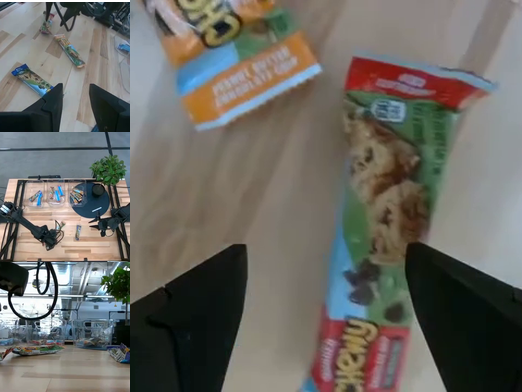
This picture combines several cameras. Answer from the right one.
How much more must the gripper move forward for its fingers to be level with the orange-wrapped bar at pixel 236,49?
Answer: 1.4 cm
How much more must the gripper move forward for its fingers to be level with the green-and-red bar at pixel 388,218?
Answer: 0.9 cm
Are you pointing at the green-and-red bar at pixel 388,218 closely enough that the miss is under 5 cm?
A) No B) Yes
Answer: B)
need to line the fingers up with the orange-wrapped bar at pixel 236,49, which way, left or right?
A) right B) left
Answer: B)
